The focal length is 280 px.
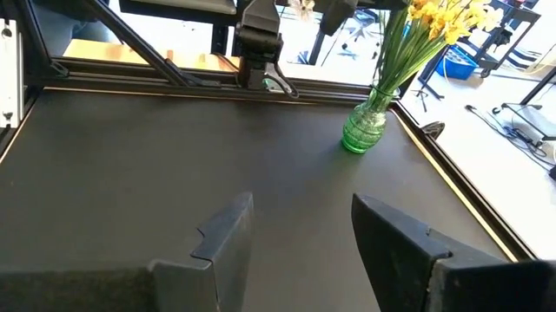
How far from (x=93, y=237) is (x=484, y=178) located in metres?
2.573

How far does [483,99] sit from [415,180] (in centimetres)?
363.9

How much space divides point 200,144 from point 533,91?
4.041 meters

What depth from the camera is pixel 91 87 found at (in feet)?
1.643

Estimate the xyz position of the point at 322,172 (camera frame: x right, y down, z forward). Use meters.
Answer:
(0.067, 0.029, 0.489)

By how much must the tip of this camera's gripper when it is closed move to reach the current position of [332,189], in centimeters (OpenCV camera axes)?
(6.9, 3.6, 35.6)

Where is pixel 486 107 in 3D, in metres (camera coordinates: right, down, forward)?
(2.329, -0.566, 3.222)

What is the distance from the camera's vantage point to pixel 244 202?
0.095 metres

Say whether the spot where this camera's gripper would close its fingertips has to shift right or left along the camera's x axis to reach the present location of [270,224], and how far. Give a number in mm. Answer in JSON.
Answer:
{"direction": "left", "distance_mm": 29}

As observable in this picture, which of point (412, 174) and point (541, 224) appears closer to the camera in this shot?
point (412, 174)

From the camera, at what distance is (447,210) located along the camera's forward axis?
49.4cm

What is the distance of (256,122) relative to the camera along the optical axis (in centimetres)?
54.9

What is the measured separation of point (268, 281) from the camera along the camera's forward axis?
1.091 feet

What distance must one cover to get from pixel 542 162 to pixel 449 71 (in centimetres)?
151.6

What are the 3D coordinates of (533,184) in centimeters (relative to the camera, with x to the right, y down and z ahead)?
(204.0, 23.1, 228.2)

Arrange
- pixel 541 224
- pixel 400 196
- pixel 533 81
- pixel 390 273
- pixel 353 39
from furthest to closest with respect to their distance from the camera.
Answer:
pixel 533 81, pixel 353 39, pixel 541 224, pixel 400 196, pixel 390 273

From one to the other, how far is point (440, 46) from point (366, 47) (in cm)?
354.8

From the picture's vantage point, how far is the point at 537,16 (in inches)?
133.01

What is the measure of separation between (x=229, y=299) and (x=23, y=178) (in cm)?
42.4

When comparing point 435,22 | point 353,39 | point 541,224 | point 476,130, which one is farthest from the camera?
point 353,39

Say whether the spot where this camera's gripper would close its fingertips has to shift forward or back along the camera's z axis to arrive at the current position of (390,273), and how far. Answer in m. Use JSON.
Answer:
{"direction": "back", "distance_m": 0.031}

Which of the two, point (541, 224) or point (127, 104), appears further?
point (541, 224)

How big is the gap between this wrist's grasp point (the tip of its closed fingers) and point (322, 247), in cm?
29.6

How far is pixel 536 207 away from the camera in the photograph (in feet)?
6.771

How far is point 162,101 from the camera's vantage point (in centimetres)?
52.7

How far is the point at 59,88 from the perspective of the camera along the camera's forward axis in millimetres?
487

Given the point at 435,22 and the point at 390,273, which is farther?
the point at 435,22
